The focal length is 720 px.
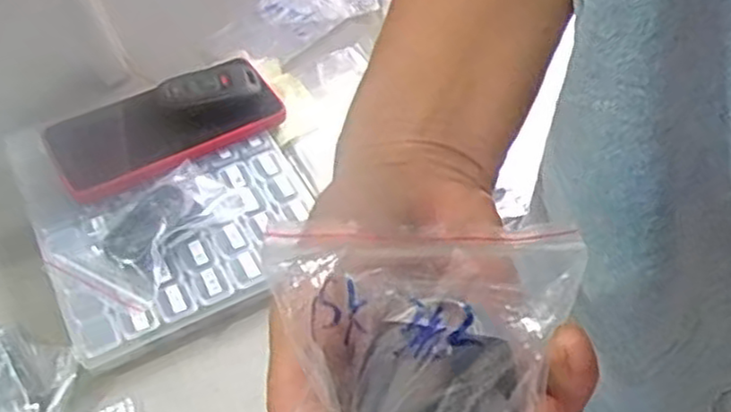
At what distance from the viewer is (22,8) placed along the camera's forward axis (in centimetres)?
70.8

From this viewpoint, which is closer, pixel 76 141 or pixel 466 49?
pixel 466 49

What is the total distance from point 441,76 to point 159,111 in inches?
12.92

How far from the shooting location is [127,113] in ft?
1.633

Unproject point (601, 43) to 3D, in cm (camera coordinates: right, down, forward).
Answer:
(5.6, -3.9, 17.2)

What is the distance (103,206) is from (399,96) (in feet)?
1.051

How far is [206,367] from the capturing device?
437 millimetres

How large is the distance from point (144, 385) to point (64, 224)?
0.408 ft

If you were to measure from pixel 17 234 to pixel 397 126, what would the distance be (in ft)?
1.266

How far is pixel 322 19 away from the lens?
0.635 metres

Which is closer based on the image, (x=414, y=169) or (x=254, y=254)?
(x=414, y=169)

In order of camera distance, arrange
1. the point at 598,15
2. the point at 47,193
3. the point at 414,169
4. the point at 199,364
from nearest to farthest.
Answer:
the point at 598,15, the point at 414,169, the point at 199,364, the point at 47,193

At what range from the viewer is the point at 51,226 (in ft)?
1.547

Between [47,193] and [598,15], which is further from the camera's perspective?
[47,193]

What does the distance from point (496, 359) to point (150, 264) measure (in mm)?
319

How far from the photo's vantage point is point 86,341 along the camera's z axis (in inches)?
16.60

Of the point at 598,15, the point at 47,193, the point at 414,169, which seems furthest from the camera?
the point at 47,193

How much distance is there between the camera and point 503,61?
0.730ft

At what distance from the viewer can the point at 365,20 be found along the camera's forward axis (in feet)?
2.068

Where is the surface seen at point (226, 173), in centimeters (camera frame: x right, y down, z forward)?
(-9.8, -2.3, 50.5)

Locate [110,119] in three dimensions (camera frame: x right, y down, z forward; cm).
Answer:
(-17.6, -6.0, 49.5)

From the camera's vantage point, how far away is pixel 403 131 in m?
0.217

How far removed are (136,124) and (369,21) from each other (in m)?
0.237
